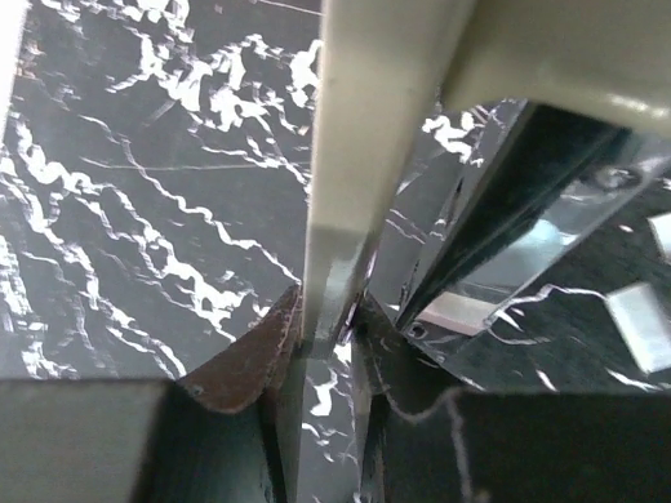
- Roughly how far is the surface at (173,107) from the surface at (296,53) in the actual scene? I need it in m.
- 0.096 m
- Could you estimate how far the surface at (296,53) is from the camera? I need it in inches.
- 9.1 in
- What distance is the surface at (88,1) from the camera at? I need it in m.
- 0.342 m
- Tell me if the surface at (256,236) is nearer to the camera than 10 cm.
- nope
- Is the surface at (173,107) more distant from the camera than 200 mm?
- yep
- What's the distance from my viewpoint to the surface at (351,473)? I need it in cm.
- 22.4 cm
